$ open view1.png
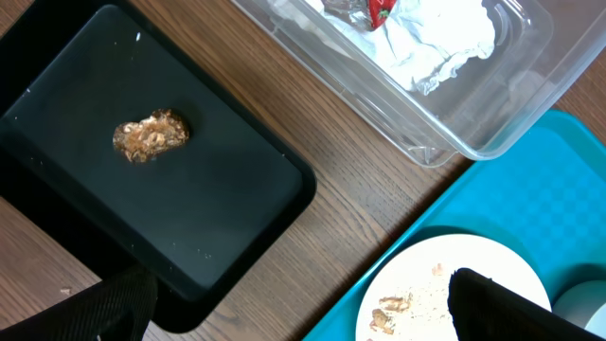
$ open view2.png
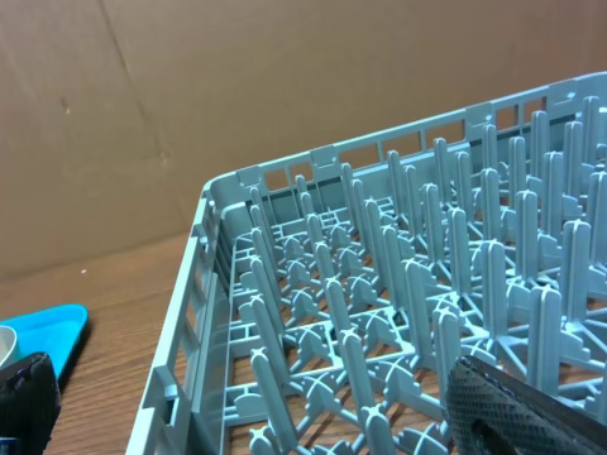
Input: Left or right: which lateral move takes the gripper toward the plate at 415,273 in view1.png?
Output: right
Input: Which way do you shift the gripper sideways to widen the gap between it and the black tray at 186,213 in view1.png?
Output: right
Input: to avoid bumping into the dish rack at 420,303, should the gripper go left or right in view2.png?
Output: left
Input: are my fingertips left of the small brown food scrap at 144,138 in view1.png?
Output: no
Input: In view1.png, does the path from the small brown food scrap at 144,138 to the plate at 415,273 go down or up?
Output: down
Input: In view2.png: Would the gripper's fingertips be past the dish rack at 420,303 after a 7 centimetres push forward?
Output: no
